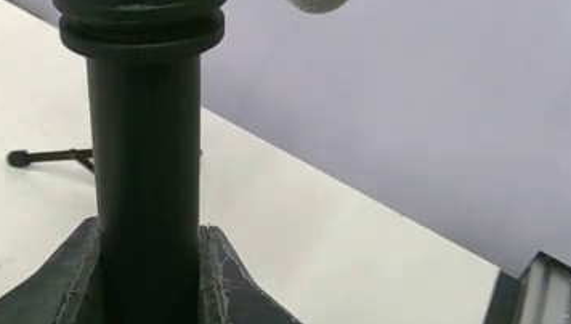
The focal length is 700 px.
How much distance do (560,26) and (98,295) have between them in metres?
0.67

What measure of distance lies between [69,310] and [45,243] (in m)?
0.53

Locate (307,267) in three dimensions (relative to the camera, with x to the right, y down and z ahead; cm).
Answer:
(1.8, 9.9, 66.9)

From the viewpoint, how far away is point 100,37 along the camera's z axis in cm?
9.1

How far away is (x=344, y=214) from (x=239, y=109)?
203 millimetres

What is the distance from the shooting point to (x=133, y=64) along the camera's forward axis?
0.09 m

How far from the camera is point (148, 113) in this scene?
9.9 centimetres

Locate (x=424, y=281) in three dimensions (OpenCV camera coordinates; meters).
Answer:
(0.132, 0.117, 0.709)

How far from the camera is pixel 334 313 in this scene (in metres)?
0.63

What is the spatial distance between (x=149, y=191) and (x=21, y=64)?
2.409 ft

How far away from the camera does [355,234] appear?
0.73 m

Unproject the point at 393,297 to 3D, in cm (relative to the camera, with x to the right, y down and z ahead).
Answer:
(9.9, 12.8, 67.8)

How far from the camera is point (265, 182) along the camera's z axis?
2.466 feet

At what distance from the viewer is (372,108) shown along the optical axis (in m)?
0.80

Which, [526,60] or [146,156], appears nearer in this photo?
[146,156]

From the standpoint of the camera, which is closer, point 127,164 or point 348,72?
point 127,164

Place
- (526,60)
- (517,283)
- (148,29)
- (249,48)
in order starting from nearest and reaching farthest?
1. (148,29)
2. (526,60)
3. (517,283)
4. (249,48)

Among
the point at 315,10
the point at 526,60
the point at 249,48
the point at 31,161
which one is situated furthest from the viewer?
the point at 249,48

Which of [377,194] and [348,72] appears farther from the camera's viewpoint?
[377,194]

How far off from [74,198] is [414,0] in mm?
392

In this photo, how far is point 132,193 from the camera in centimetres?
10.5

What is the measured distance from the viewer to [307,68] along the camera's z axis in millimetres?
806

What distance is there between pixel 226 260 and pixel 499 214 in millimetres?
721
